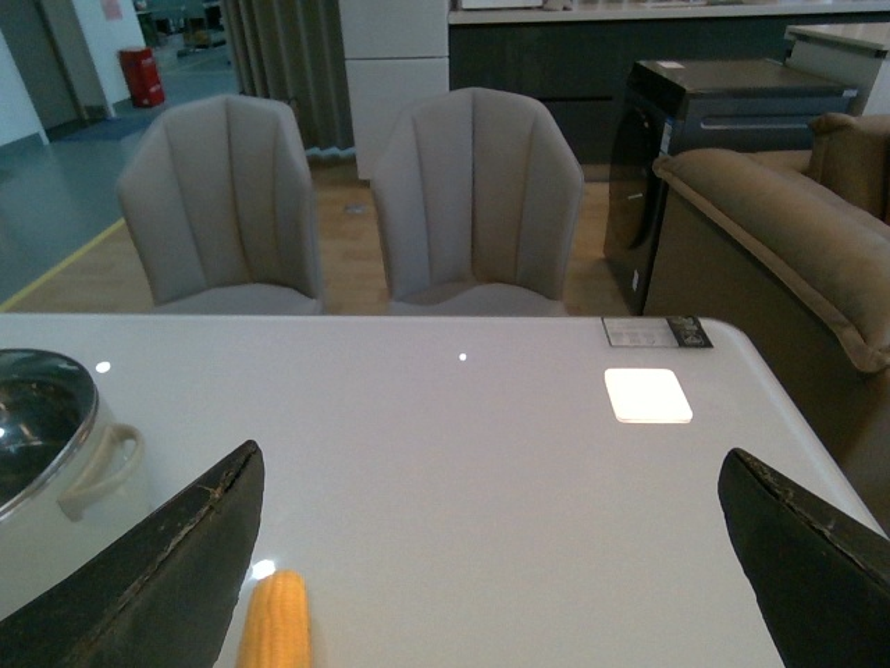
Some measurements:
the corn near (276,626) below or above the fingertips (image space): Below.
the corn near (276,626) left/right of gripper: Left.
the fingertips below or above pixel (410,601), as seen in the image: Above.
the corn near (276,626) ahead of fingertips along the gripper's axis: 0.148 m.
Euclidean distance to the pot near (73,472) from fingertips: 0.391 m.
